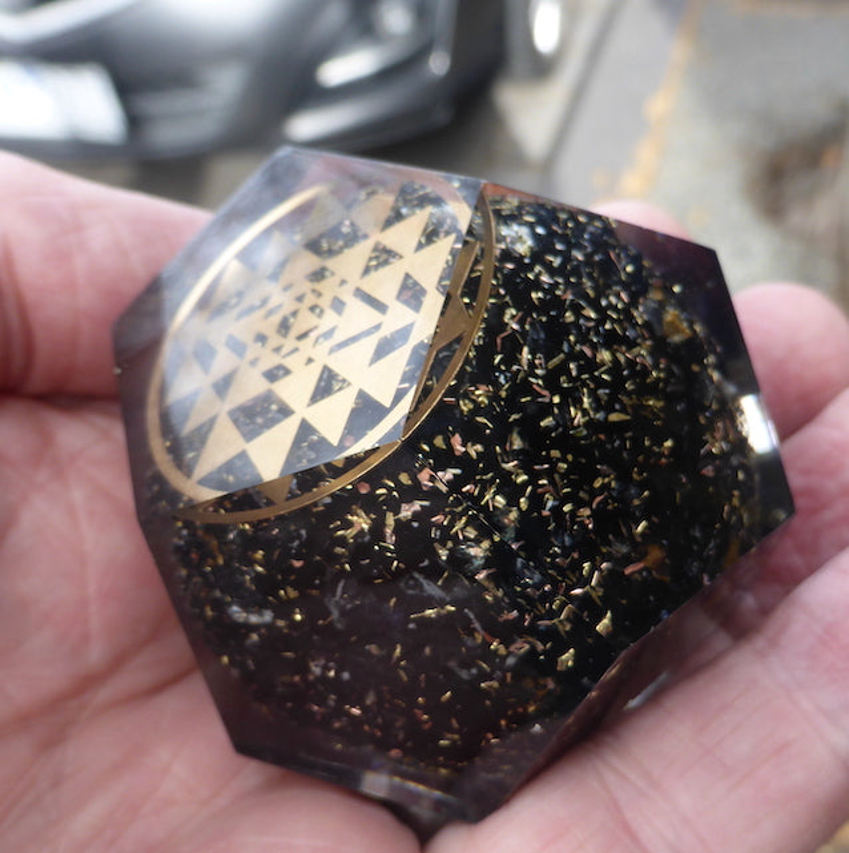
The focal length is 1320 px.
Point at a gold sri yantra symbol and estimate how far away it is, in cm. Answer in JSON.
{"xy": [305, 337], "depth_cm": 11.2}
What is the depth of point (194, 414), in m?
0.12
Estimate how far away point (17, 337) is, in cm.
13.7
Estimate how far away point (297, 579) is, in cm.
10.9
